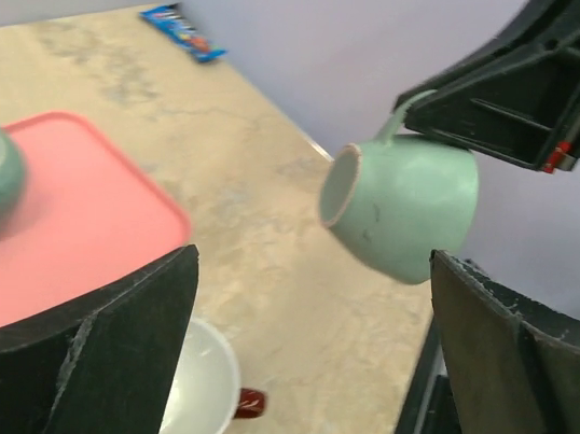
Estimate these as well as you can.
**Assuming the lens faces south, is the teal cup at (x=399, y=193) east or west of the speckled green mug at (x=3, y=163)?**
West

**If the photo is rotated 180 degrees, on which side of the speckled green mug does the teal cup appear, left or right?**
Left

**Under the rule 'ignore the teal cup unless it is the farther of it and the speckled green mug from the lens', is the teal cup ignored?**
Yes

